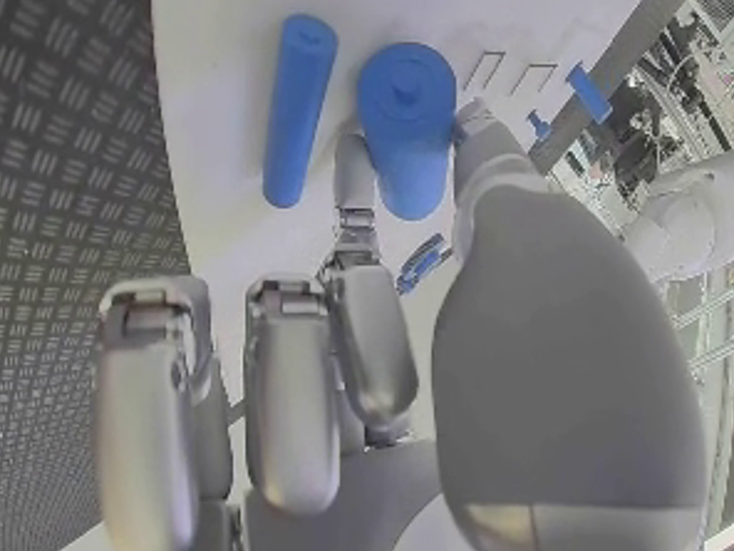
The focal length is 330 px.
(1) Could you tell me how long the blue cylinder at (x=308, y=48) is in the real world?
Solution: 49 mm.
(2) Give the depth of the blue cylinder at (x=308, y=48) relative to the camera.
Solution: 71 mm.
